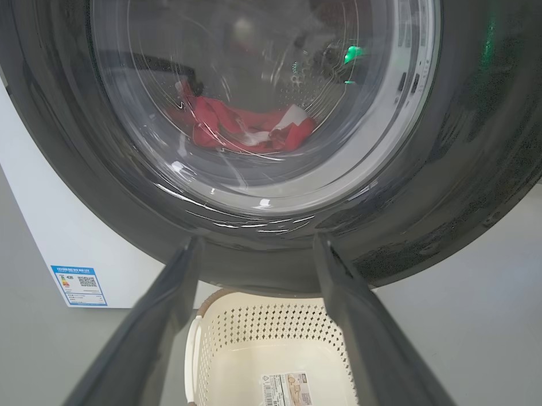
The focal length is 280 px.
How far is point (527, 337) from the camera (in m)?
0.56
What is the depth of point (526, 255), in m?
0.79
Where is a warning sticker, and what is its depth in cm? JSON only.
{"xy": [285, 389], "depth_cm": 42.8}
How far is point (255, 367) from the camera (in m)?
0.45
